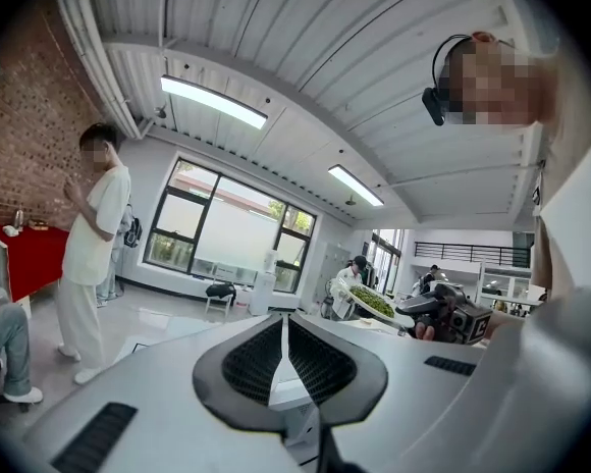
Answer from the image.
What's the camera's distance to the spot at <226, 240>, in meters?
3.120 m, roughly.

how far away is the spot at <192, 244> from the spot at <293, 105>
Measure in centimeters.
291.1 cm

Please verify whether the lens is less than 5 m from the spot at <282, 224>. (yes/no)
Yes

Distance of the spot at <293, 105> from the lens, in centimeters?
128.4 cm from the camera.

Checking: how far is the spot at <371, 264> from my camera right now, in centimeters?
Roughly 464.1 cm from the viewpoint.

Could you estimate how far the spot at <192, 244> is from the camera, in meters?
The camera is 2.722 m from the spot at <192, 244>.

